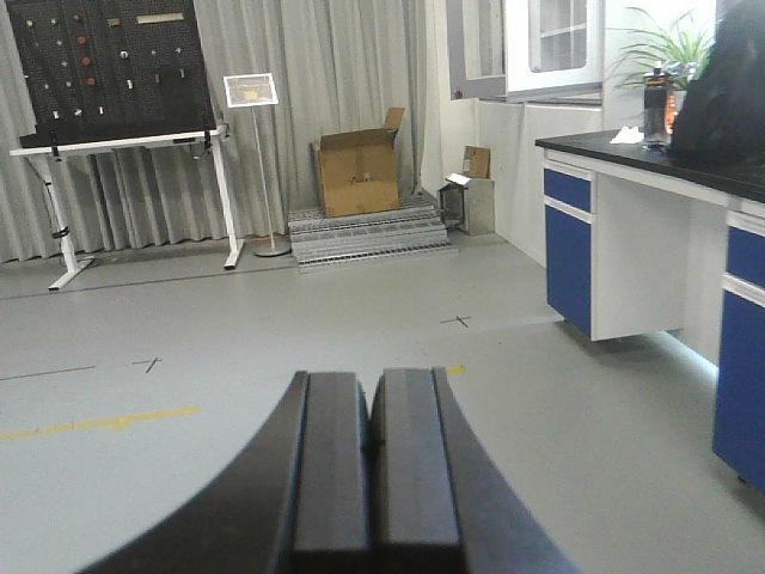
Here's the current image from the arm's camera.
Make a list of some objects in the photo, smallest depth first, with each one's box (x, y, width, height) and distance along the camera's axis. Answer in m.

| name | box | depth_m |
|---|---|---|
| black backpack | [668, 0, 97, 164] | 1.356 |
| blue and white cabinet | [714, 212, 51, 279] | 1.363 |
| dark water bottle | [643, 63, 28, 85] | 1.704 |
| crumpled white tissue | [611, 127, 33, 17] | 1.991 |
| blue and white cabinet | [544, 159, 144, 182] | 1.993 |
| green potted plant | [613, 7, 101, 85] | 2.168 |
| black pegboard | [6, 0, 209, 147] | 3.335 |
| white sign stand | [224, 73, 68, 184] | 3.617 |
| white standing desk | [10, 126, 234, 165] | 3.629 |
| cardboard box | [318, 108, 87, 108] | 3.771 |
| cardboard box | [463, 146, 27, 32] | 3.864 |
| gray curtain | [0, 0, 426, 262] | 4.157 |

